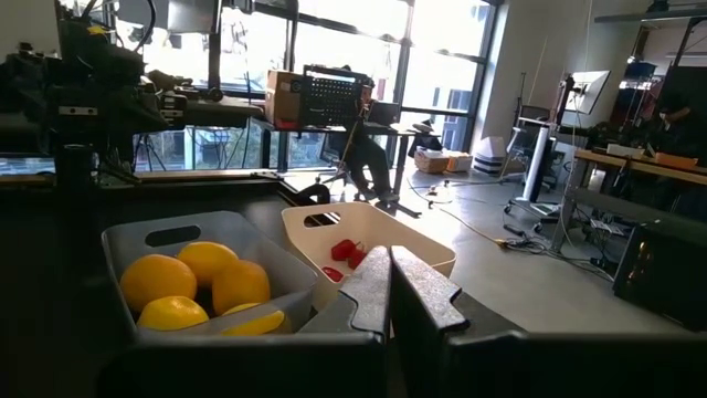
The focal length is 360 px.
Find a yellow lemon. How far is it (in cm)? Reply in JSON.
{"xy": [207, 255], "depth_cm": 36.7}
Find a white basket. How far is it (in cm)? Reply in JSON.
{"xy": [367, 226], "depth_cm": 52.3}
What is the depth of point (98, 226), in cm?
53.3
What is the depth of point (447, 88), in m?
4.708
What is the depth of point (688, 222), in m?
2.145
